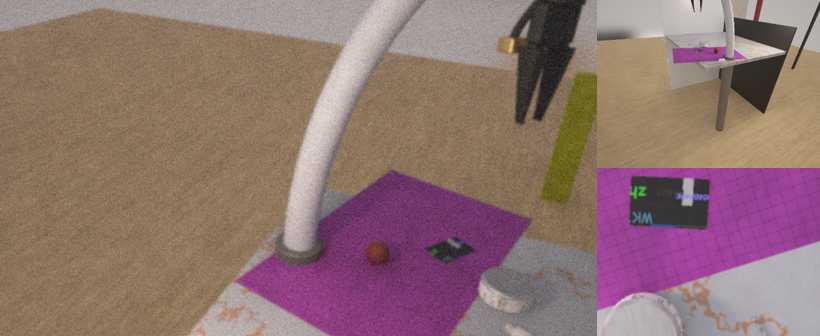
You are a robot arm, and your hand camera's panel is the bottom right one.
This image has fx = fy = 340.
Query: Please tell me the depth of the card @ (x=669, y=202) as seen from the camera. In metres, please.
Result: Roughly 0.374 m.
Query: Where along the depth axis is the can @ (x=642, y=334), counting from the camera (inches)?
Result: Roughly 13.9 in.
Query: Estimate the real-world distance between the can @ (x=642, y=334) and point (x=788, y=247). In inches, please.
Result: Roughly 7.2 in.
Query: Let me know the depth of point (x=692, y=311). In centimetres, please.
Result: Roughly 38.9 cm.
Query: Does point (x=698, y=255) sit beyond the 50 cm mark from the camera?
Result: Nope.
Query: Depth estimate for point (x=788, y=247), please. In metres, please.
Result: Roughly 0.385 m.
